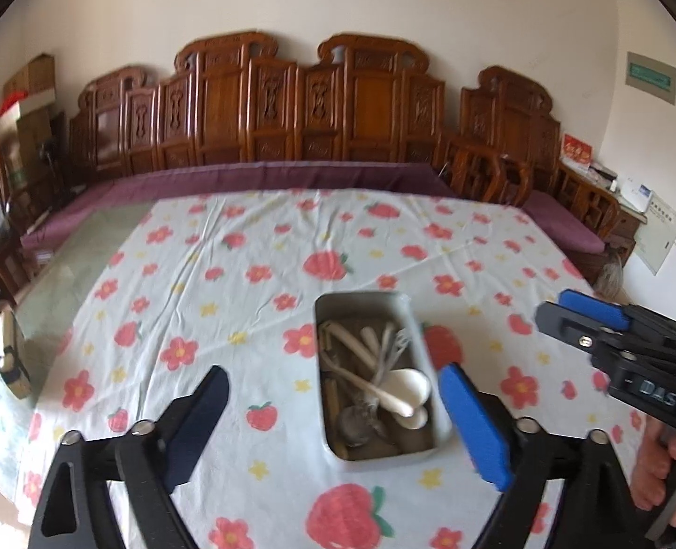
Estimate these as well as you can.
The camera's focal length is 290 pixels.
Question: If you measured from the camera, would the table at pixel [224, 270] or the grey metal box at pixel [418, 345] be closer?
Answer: I'd say the grey metal box.

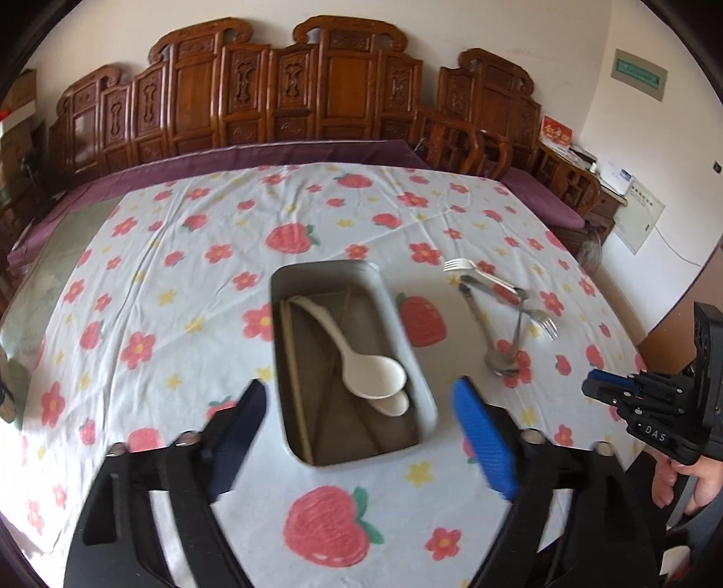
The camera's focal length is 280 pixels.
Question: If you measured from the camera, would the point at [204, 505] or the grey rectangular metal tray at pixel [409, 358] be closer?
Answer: I'd say the point at [204, 505].

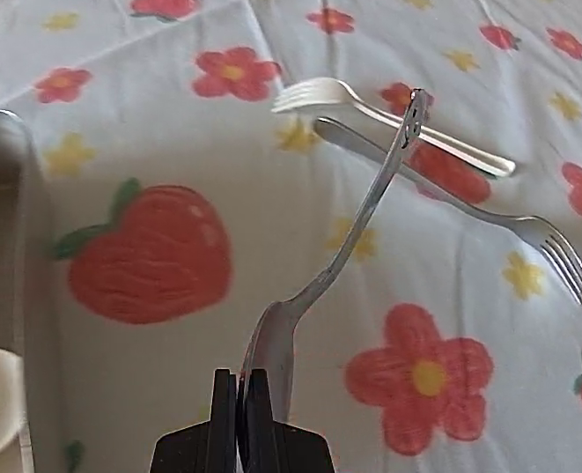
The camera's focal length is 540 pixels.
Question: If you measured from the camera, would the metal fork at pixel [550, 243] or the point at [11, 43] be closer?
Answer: I'd say the metal fork at pixel [550, 243].

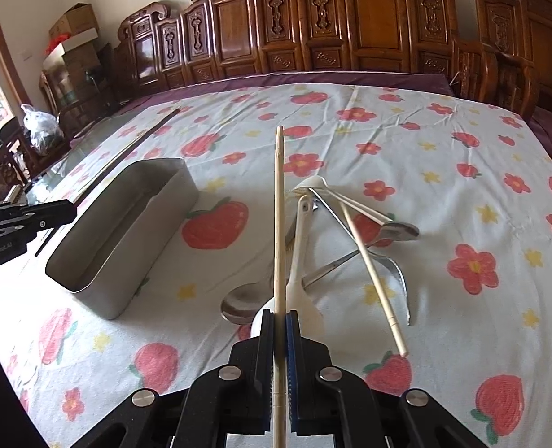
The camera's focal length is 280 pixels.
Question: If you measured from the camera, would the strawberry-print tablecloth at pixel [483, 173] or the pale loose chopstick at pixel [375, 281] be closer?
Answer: I'd say the pale loose chopstick.

